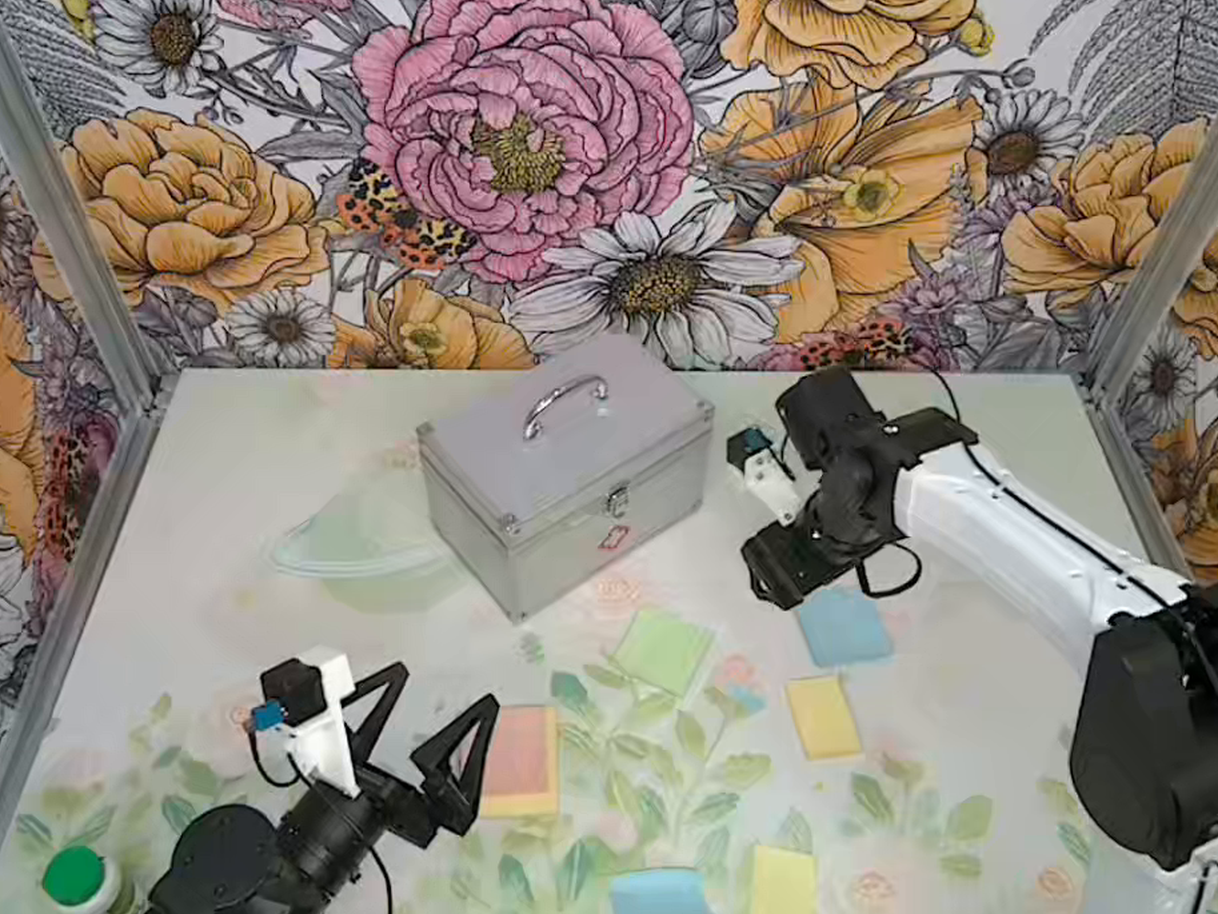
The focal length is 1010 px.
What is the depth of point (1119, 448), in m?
1.243
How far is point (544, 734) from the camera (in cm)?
93.7
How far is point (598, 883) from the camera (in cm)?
85.9
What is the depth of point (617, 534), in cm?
103.3
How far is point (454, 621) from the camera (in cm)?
102.8
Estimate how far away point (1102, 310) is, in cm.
121.2
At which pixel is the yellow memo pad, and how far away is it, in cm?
(783, 903), 85.1 cm
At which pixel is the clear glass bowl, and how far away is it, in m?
(383, 547), 1.080 m
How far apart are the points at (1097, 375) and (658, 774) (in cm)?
77.1
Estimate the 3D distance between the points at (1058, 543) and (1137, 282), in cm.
74.3
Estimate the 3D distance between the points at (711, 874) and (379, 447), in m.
0.594
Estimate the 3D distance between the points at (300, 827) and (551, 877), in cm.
29.9
